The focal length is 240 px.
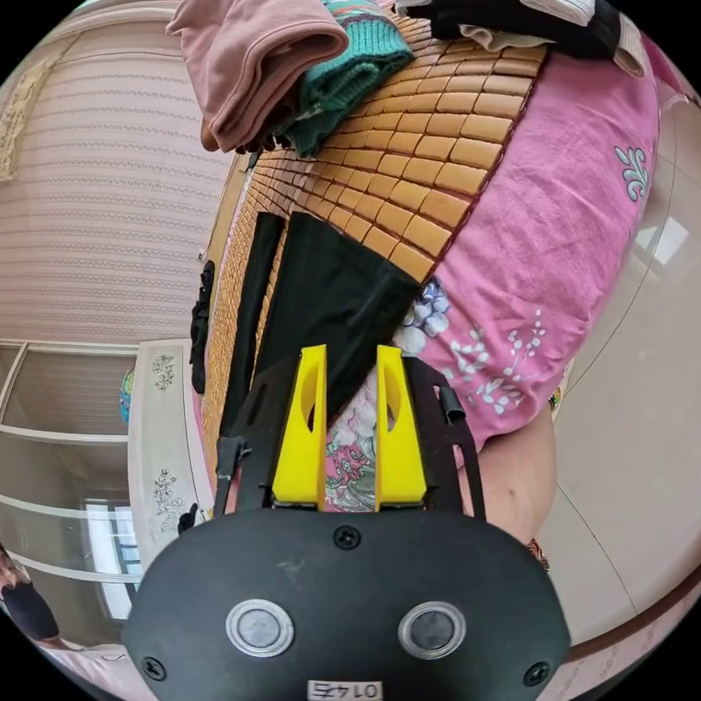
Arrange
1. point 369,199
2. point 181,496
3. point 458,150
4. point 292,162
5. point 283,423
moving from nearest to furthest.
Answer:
1. point 283,423
2. point 458,150
3. point 369,199
4. point 292,162
5. point 181,496

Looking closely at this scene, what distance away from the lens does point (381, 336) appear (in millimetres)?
177

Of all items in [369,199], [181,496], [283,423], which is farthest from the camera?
[181,496]

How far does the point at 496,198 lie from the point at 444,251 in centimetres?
4.8

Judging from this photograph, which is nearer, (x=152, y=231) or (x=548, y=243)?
(x=548, y=243)

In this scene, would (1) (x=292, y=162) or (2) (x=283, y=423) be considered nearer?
(2) (x=283, y=423)

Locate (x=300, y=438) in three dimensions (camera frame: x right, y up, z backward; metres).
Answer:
(-0.016, -0.028, -0.073)

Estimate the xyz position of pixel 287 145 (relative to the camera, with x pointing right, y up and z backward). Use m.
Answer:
(-0.126, 0.411, -0.368)

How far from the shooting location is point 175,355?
5.540 feet

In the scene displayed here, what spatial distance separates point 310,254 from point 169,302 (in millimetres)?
1971

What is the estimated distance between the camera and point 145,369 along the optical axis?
58.05 inches

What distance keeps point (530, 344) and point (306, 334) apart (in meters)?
0.209

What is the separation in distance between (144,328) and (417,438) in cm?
231.8

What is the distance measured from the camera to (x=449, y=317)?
13.9 cm

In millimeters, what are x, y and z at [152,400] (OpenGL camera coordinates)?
(-1396, -358, -1333)

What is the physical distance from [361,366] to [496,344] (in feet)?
0.342

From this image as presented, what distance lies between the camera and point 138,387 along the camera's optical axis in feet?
4.410

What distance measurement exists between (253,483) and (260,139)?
45.0cm

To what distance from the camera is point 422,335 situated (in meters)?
0.155

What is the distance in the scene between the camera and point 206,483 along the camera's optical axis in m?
1.125

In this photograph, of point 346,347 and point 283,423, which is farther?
point 346,347

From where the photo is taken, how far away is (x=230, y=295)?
0.631m

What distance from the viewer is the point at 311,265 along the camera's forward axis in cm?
25.3
